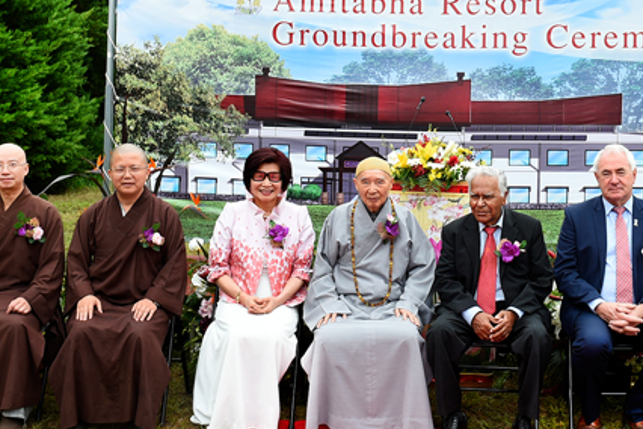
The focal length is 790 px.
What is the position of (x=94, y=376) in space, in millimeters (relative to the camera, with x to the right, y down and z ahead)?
(-1279, 919, 4599)

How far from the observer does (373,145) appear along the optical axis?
6777 mm

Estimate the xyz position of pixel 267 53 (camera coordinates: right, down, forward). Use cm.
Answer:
(-45, -136, 673)

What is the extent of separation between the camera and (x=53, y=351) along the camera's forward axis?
16.4 feet

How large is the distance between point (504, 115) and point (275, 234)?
8.63ft

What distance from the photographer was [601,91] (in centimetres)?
640

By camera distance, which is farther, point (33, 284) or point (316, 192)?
point (316, 192)

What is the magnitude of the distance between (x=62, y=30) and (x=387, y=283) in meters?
11.4

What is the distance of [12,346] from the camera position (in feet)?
15.3

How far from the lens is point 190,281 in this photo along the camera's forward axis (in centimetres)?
588

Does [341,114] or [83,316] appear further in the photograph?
[341,114]

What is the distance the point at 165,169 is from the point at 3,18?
837 cm

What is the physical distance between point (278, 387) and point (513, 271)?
159cm

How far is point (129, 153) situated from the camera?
4962mm

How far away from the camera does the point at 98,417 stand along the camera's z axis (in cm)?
458

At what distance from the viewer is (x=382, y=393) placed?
4.56 metres

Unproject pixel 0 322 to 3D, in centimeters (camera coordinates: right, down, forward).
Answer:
(-181, 61, 465)

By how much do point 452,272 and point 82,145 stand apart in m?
12.6

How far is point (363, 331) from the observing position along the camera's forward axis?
455 cm

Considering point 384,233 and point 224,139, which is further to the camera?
point 224,139

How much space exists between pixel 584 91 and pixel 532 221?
2.18m
